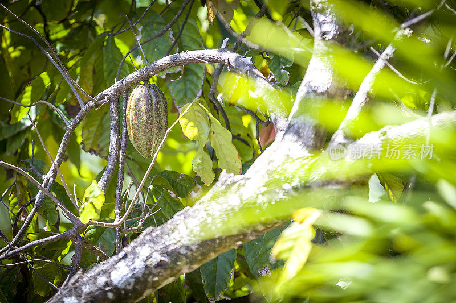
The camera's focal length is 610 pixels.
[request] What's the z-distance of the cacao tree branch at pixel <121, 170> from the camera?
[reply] approximately 120 cm
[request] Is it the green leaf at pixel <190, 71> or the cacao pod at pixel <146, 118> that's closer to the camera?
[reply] the cacao pod
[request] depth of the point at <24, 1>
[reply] approximately 169 cm
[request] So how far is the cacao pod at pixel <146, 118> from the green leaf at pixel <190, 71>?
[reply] approximately 26 cm
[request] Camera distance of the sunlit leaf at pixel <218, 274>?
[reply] approximately 135 cm
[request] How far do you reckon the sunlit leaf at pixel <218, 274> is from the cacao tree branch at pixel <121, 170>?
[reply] approximately 34 cm
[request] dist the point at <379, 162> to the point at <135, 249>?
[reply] approximately 40 cm
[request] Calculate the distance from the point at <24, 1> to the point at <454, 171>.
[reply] approximately 131 cm
